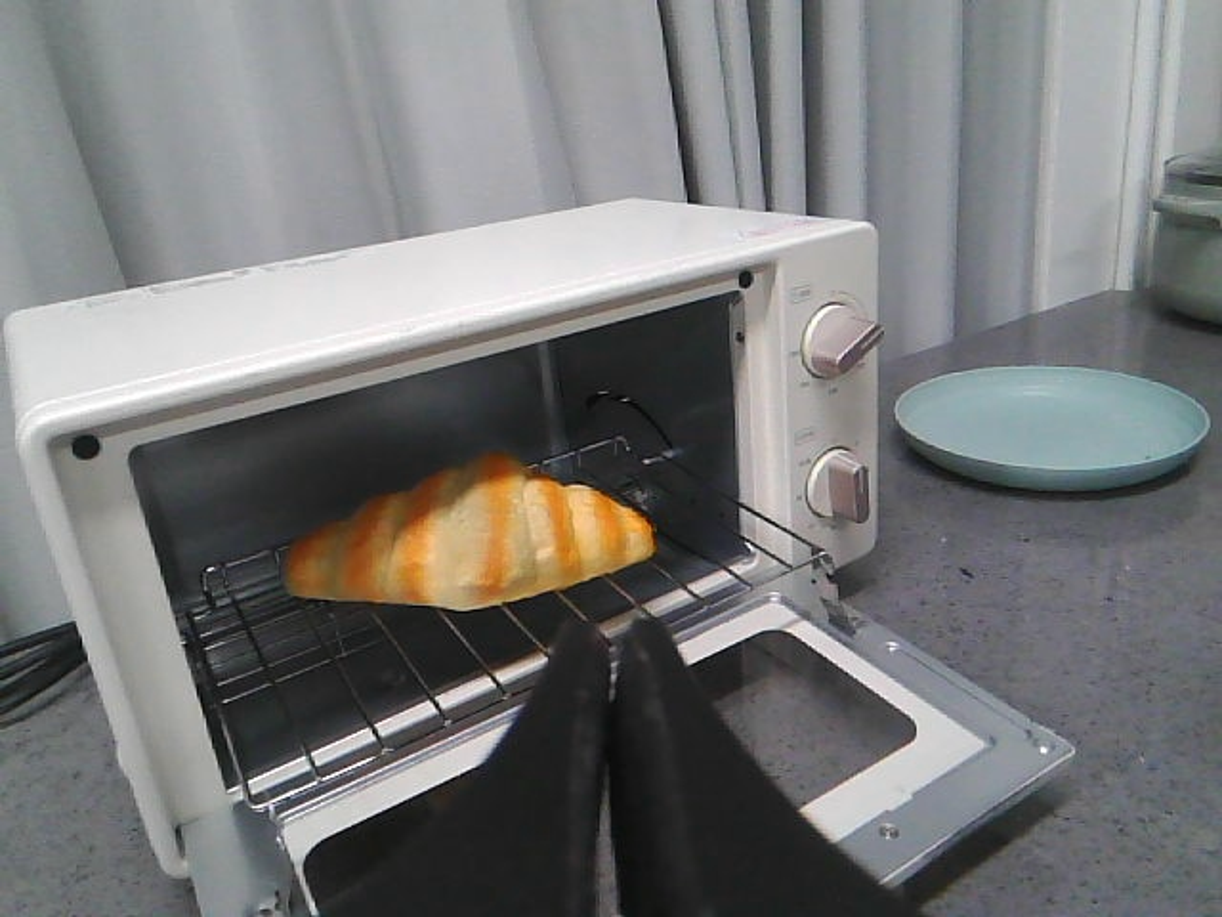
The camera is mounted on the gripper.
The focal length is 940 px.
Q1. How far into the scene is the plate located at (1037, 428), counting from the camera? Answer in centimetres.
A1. 67.7

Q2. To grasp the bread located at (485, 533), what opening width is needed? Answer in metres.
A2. 0.062

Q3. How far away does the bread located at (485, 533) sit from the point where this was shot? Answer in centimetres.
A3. 37.7

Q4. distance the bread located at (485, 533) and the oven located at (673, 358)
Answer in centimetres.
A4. 16.7

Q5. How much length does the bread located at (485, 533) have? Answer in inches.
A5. 5.7

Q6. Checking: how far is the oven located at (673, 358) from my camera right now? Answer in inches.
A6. 19.6

